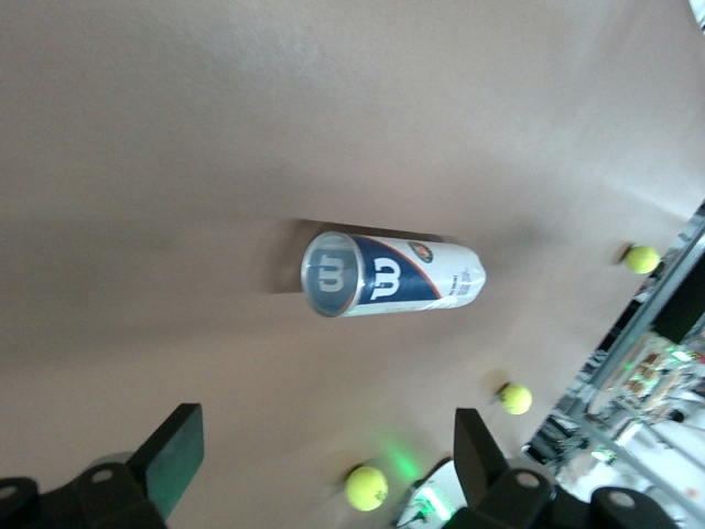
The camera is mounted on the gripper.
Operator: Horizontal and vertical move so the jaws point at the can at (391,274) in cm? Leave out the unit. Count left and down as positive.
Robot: [-4.1, -3.9]
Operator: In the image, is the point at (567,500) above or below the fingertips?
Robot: below
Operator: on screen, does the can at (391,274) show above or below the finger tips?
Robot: above
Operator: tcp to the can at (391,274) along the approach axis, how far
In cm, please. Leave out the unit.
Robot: 21.0
